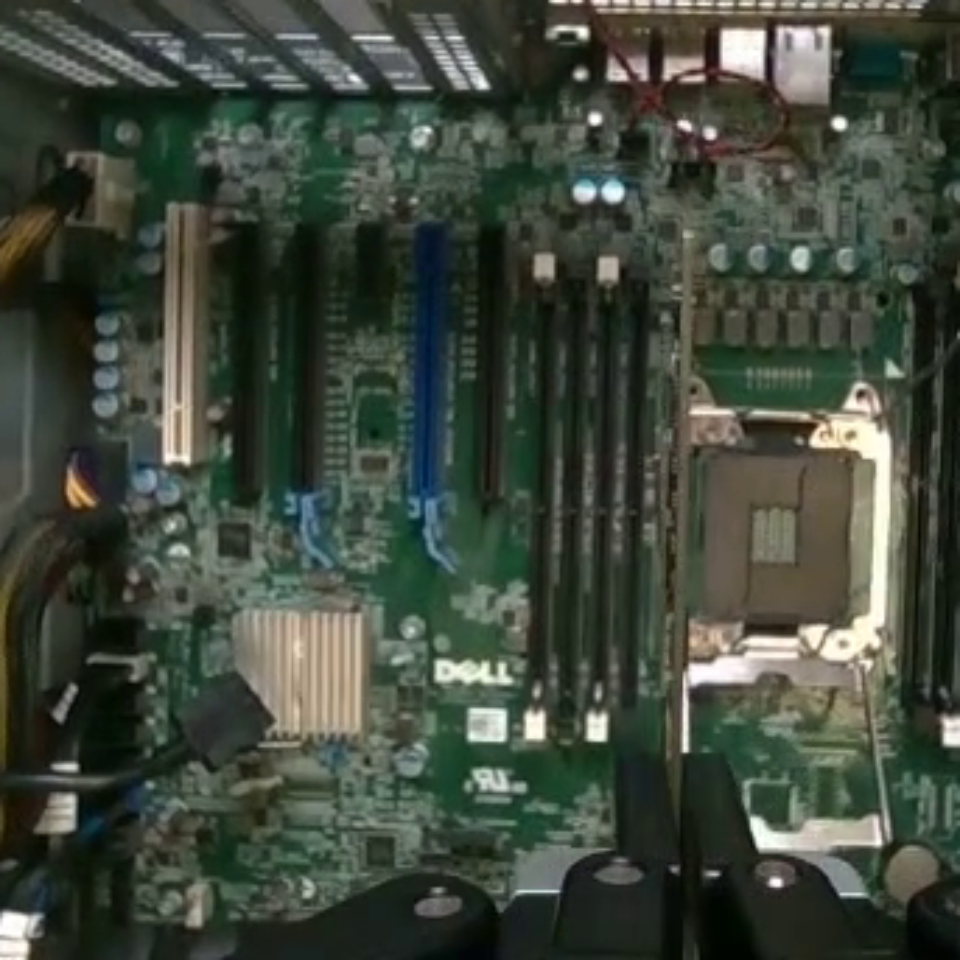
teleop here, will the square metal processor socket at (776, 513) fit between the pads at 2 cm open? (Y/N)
N
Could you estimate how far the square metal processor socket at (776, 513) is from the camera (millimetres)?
Around 372 mm.
